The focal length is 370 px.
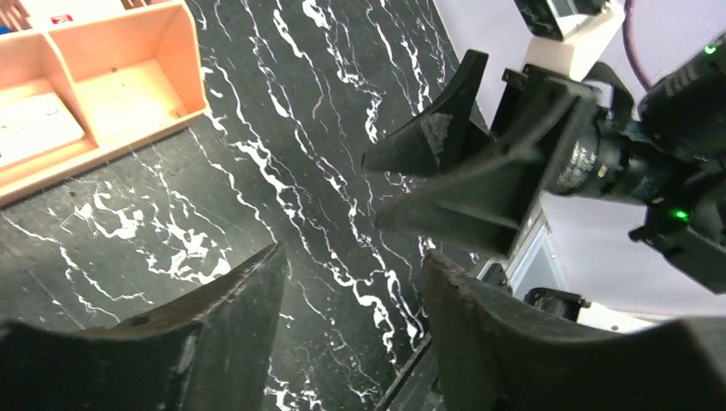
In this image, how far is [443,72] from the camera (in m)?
0.564

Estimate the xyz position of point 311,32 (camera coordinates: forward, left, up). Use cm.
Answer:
(41.3, 5.1, 19.8)

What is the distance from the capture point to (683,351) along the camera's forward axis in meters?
0.032

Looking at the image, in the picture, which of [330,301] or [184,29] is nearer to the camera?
[184,29]

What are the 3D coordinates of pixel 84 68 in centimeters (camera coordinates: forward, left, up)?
(25.8, 19.2, 10.0)

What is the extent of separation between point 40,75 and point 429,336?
46.6 cm

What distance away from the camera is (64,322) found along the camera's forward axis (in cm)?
25.6

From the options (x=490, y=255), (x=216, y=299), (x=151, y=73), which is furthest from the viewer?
(x=151, y=73)

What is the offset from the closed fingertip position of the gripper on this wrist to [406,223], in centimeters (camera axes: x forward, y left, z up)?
(6.2, -3.0, 1.1)

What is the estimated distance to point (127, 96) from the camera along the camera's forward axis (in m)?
0.290

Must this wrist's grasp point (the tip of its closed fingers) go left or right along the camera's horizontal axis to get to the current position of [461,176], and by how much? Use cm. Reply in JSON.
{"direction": "right", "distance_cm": 5.9}

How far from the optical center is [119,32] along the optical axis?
0.781 feet

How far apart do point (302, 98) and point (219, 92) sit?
0.295ft

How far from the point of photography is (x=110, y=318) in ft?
0.894

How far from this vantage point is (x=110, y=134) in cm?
28.0

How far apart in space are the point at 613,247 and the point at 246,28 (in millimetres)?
703

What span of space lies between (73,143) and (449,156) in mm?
267

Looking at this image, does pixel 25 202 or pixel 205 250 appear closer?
pixel 25 202

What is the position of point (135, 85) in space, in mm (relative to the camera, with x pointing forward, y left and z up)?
(294, 177, 100)

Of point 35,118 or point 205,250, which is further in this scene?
point 205,250

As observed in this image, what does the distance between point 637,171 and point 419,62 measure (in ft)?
1.191

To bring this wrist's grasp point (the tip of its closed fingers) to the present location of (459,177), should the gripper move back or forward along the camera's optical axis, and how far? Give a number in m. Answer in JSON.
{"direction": "forward", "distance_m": 0.050}

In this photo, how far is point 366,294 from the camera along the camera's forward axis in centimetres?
42.9

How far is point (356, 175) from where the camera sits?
437 millimetres

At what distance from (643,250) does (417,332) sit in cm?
46.4

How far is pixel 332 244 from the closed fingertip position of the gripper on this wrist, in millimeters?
259

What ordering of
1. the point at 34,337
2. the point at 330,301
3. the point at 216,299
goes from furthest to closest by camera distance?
the point at 330,301
the point at 216,299
the point at 34,337
